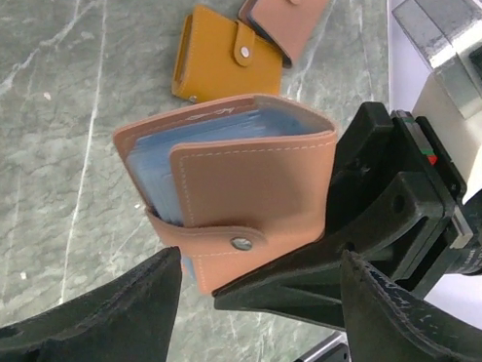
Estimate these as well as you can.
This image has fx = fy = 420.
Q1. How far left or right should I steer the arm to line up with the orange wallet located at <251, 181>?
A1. left 4 millimetres

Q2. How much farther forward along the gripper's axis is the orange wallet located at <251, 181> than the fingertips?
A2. 28 millimetres

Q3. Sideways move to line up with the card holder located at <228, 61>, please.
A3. left 40 millimetres

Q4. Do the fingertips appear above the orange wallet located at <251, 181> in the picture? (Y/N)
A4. N

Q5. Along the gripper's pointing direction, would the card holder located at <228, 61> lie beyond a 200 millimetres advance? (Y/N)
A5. Y

